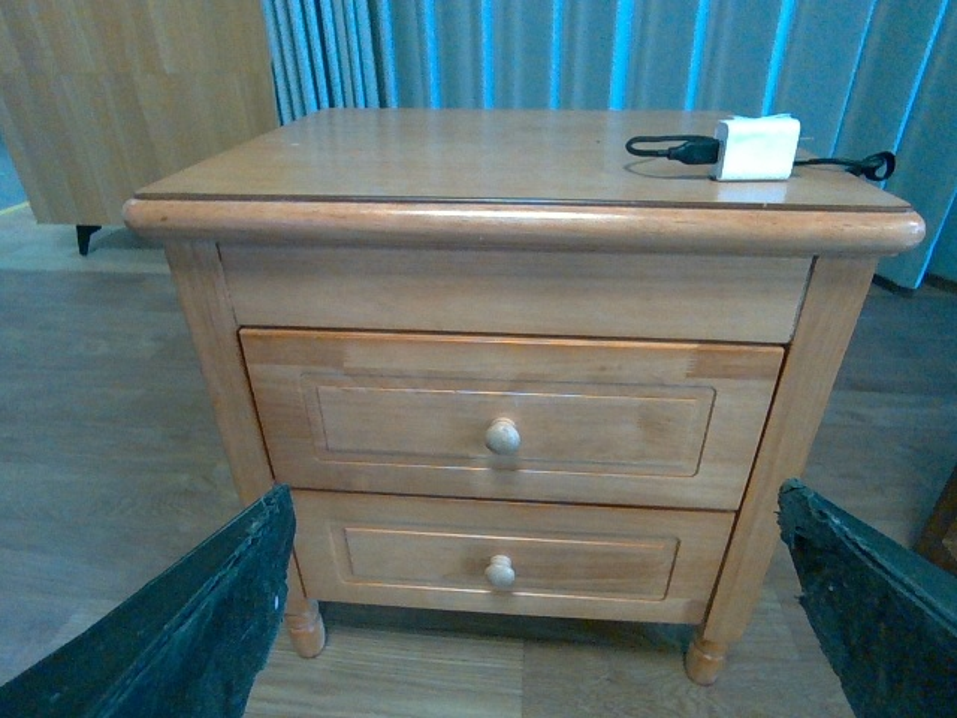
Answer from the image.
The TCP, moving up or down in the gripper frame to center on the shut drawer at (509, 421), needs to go 18.1 centimetres down.
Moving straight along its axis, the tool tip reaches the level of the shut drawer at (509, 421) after 27.9 centimetres.
